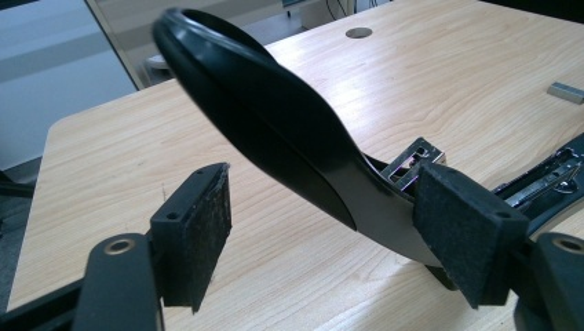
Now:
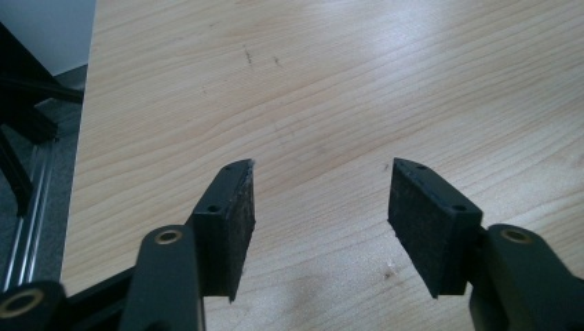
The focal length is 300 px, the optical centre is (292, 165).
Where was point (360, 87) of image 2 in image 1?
[240, 221]
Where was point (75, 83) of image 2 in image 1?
[26, 176]
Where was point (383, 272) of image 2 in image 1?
out of view
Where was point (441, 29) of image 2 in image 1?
hidden
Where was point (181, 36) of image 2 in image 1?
[114, 174]
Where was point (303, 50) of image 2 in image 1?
hidden
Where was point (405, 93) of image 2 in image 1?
[270, 226]
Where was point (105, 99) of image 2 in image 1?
[43, 237]
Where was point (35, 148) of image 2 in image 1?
out of view
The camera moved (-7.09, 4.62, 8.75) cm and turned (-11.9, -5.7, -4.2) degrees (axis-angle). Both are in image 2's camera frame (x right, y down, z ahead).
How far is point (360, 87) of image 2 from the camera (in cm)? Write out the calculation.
In image 1: (240, 221)
Lens distortion: small
Without the rotation = (240, 221) rotated by (11.9, 5.7, 4.2) degrees = (269, 155)
Disparity in x = 269 − 360 = -91 px
Pixels from centre = 269 − 292 = -23 px
Depth = (focal length × move right − pixels from centre × move ahead) / disparity = (300 × (-7.09) − (-23) × 8.75) / (-91) = (-2127 − (-201.25)) / (-91) = -1925.75 / (-91) = 21.2 cm
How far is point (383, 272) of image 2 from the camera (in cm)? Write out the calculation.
In image 1: out of view, so can't triangulate
Estimated depth ≈ 14.1 cm
